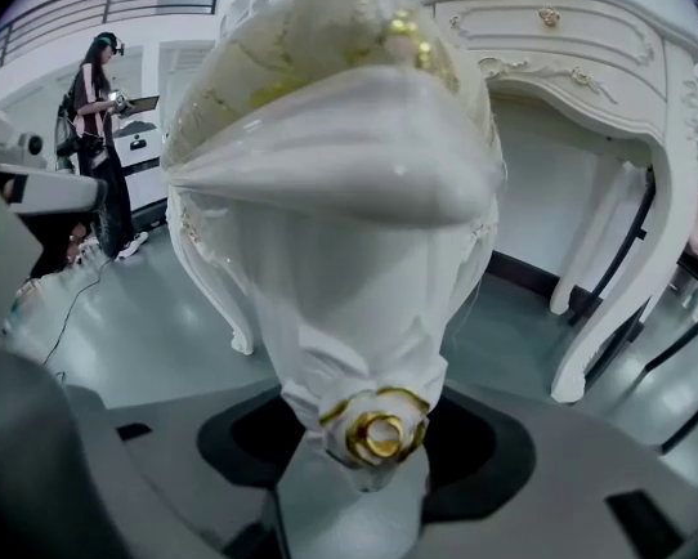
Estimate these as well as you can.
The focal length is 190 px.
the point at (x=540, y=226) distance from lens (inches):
19.2
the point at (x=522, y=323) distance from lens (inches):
20.5
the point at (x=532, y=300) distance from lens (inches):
22.4
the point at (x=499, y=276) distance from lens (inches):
26.6
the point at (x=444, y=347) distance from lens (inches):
20.9
